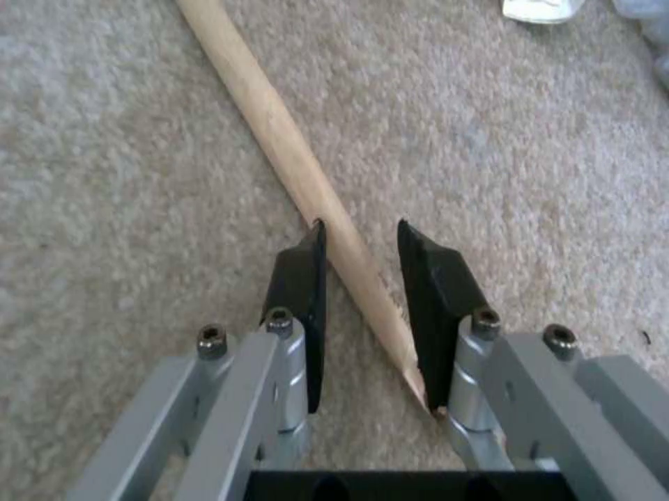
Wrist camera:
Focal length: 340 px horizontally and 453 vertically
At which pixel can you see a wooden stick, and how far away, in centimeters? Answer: [293, 160], 13.6 centimeters
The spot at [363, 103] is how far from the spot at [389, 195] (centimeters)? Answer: It's about 4.1 centimeters.
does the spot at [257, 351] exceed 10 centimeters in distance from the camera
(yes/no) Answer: No.
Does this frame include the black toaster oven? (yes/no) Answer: No.
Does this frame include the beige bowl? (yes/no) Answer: No.
